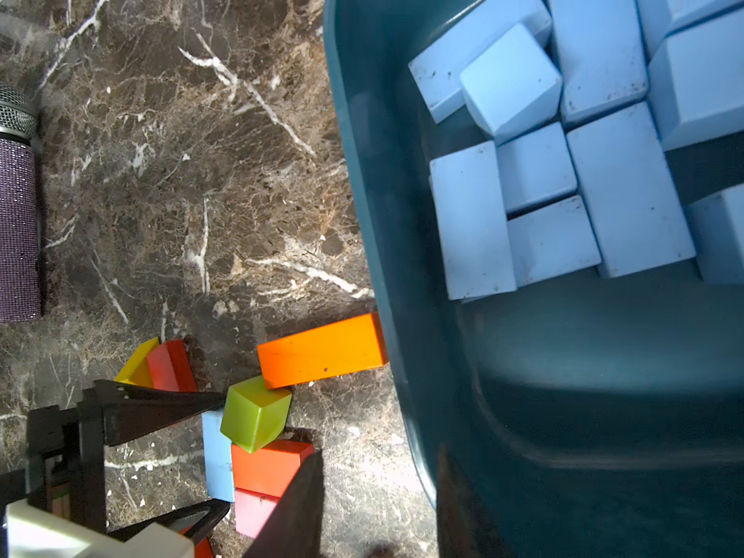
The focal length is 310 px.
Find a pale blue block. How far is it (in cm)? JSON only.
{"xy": [627, 189], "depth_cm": 12.6}
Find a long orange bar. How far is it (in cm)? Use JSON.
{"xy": [342, 347], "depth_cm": 18.4}
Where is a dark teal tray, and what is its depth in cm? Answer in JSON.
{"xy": [624, 403], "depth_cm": 13.9}
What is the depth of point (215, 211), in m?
0.246
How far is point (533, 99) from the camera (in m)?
0.126
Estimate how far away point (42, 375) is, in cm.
36.7
